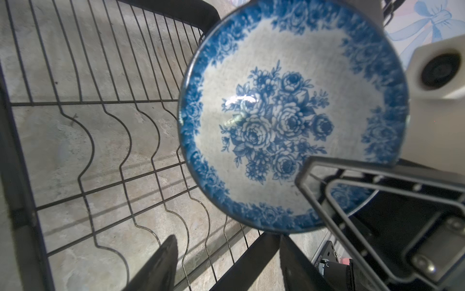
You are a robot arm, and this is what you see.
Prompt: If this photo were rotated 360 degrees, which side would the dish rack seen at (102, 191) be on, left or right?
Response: left

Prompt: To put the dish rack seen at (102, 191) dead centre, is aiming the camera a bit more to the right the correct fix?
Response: no

